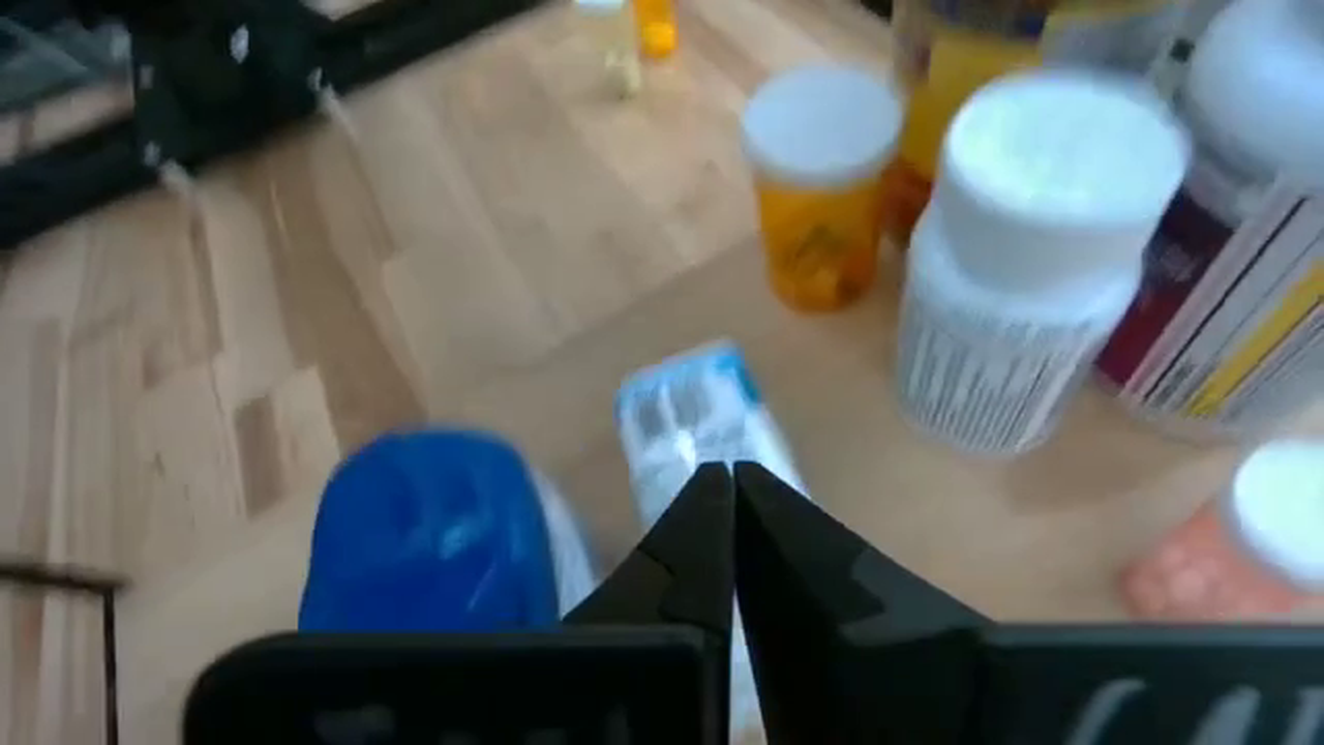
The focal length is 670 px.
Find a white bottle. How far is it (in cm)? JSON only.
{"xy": [1064, 145], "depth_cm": 13.0}
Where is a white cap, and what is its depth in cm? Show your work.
Position in the image: (820, 123)
Endpoints: (743, 126), (900, 126)
Span in pixels = 900 - 743 = 157 px
Physical span ~ 4.3 cm
Depth = focal length * physical span / span in pixels = 670 * 4.3 / 157 = 18.4 cm
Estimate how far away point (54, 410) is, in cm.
34.0
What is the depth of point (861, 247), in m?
0.211
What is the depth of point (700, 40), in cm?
41.4
